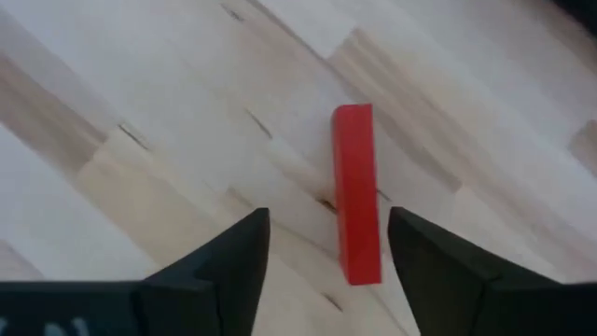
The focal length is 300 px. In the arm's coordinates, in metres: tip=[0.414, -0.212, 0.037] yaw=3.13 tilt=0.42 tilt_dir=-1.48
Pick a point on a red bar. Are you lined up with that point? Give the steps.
Red bar: at (356, 190)
Going straight down, the gripper lands at: (325, 212)
Offset right in the image ≈ 0.011 m
Offset up in the image ≈ 0.011 m
Image right, in the arm's axes = (cos(yaw), sin(yaw)) = (cos(3.13), sin(3.13)) = (-1.000, 0.012)
Image up, in the arm's axes = (-sin(yaw), cos(yaw)) = (-0.012, -1.000)
Move = offset right × image right + offset up × image up = 0.011 × (-1.000, 0.012) + 0.011 × (-0.012, -1.000) = (-0.011, -0.011) m
Target = tip + move = (0.414, -0.212) + (-0.011, -0.011) = (0.403, -0.223) m
Length of the move = √((-0.011)² + (-0.011)²) = 0.016 m
Lined up (within 0.02 m)? 0.016 < 0.02, so yes
